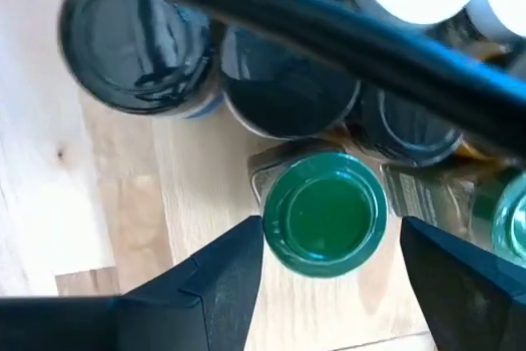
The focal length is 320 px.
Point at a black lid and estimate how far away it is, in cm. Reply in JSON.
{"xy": [135, 40], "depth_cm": 9.6}
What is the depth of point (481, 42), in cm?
12.7
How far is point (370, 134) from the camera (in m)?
0.112
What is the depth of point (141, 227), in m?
0.249
